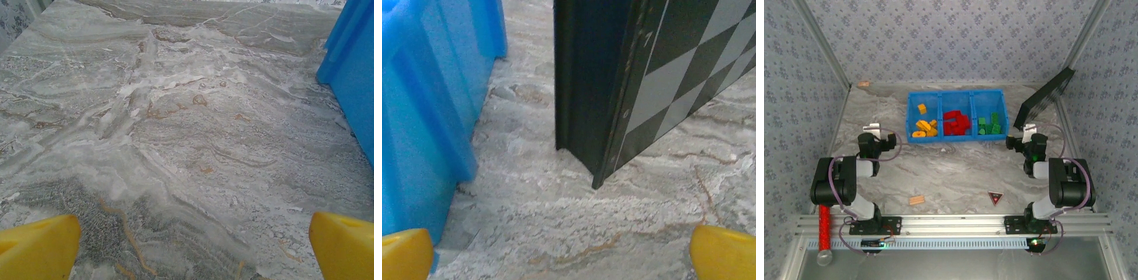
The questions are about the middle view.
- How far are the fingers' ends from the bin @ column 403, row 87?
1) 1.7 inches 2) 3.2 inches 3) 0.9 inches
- 2) 3.2 inches
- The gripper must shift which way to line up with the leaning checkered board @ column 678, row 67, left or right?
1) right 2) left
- 1) right
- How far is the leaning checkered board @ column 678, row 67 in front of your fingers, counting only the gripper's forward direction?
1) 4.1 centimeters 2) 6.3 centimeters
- 2) 6.3 centimeters
